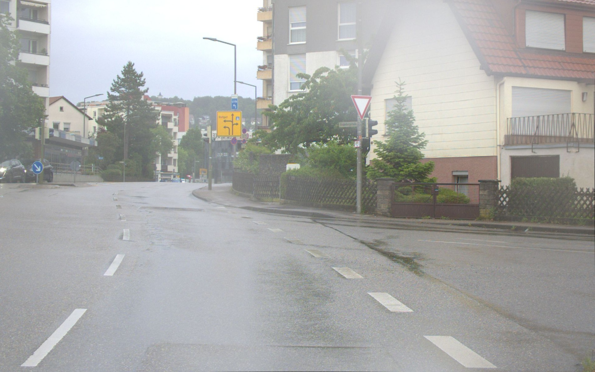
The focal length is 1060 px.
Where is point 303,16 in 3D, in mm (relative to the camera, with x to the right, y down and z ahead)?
(516, -10038, 64693)

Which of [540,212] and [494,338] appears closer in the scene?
[494,338]

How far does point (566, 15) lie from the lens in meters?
34.4

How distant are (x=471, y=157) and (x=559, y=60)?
4.13m

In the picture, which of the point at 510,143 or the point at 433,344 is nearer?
the point at 433,344

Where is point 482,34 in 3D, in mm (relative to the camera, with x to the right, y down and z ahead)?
(5837, -4574, 33086)

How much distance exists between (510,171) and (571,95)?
3.36 m

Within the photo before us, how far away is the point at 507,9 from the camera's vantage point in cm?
3431

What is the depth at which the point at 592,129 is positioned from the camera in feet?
111

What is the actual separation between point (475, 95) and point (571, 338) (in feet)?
81.0

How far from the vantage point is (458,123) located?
34676 mm

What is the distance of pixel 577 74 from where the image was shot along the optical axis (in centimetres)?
3371

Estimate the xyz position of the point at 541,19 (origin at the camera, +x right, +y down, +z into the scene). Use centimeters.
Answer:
(788, -517, 3395)

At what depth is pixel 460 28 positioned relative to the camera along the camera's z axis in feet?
114

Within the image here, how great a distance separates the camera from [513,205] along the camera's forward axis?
3260cm

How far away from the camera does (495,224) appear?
26.8 meters

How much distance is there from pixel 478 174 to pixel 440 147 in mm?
2282

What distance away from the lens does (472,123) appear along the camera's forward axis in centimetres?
3407

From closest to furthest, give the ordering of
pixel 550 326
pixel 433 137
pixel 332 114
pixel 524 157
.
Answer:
pixel 550 326 < pixel 524 157 < pixel 433 137 < pixel 332 114

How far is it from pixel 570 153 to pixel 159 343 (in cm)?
2323

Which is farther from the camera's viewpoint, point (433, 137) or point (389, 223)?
point (433, 137)

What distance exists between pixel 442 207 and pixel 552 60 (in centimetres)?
697

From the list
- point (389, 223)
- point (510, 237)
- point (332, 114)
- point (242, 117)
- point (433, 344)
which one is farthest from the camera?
point (242, 117)
